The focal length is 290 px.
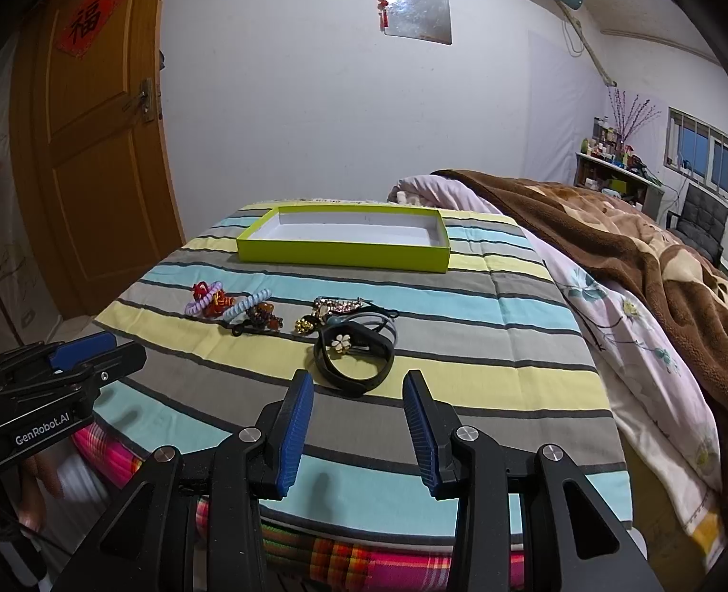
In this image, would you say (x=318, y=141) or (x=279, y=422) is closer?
(x=279, y=422)

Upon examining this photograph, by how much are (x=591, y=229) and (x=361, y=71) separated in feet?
4.050

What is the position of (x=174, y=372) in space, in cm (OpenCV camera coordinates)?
(-16.8, 6.7, 21.4)

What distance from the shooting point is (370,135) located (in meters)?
1.337

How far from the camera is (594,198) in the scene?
92.5cm

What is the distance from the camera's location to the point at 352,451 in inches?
6.54

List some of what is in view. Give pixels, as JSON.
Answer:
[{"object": "brown blanket", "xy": [620, 252]}, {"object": "wooden door", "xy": [87, 152]}]

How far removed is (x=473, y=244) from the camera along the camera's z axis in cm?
42.4

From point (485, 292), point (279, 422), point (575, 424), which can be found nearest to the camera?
point (279, 422)

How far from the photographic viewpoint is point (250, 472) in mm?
64

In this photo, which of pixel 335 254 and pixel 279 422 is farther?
pixel 335 254

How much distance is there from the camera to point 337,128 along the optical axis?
4.176 ft

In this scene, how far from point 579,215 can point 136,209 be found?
5.196 ft

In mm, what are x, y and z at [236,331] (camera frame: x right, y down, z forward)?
(-124, 35, 265)

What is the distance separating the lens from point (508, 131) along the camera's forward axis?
4.907ft

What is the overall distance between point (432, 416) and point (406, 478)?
93 mm

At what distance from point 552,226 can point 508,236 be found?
0.295 metres

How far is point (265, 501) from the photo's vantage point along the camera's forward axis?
0.131 meters
